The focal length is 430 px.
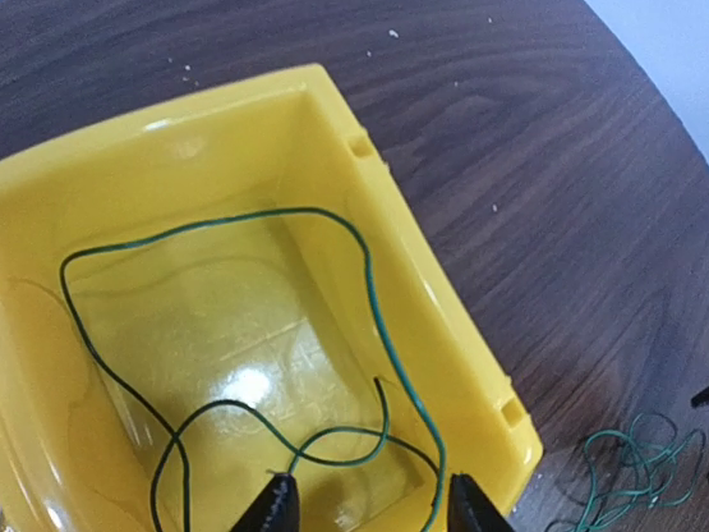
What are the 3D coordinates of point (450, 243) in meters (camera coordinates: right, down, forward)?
(0.049, -0.012, 0.217)

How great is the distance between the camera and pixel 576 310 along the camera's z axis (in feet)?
0.756

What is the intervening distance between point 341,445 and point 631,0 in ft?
1.907

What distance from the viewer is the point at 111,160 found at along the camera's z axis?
0.105 m

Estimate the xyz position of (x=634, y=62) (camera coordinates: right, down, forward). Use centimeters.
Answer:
(31.9, -23.6, 38.3)

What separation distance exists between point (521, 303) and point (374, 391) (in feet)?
0.321

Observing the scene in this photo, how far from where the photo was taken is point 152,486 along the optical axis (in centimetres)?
13.6

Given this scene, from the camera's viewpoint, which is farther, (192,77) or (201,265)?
(192,77)

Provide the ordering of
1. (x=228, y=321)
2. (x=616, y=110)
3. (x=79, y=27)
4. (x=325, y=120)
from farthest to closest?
1. (x=616, y=110)
2. (x=79, y=27)
3. (x=228, y=321)
4. (x=325, y=120)

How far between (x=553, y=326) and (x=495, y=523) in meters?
0.177

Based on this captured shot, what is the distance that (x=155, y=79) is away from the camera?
19.6 centimetres

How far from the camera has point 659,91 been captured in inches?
15.19

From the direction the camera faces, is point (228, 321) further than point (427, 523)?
Yes

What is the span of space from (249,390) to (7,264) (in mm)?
103

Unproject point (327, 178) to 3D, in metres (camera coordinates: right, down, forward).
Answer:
(-0.009, -0.028, 0.135)

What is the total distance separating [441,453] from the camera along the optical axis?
13.7cm

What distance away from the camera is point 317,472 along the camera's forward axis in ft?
0.525

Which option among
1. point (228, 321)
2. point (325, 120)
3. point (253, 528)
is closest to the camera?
point (253, 528)

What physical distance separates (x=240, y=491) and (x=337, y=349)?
0.071m

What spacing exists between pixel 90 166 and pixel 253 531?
9.9cm

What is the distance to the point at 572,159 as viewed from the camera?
0.274 m

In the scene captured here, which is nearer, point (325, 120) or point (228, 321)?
point (325, 120)

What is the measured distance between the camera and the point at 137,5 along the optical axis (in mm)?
208
